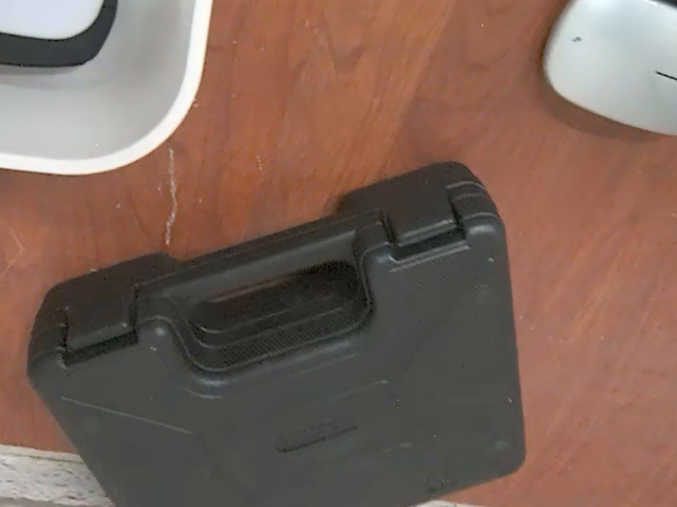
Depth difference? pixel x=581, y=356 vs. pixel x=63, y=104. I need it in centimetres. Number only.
18.4

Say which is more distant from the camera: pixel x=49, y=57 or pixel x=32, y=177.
pixel x=32, y=177

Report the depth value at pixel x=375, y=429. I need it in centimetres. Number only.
36.5

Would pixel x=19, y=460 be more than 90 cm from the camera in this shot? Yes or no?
No

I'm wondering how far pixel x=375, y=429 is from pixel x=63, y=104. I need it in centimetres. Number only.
21.5

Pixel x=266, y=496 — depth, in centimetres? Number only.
38.4

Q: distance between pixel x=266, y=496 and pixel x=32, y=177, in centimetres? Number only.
20.2

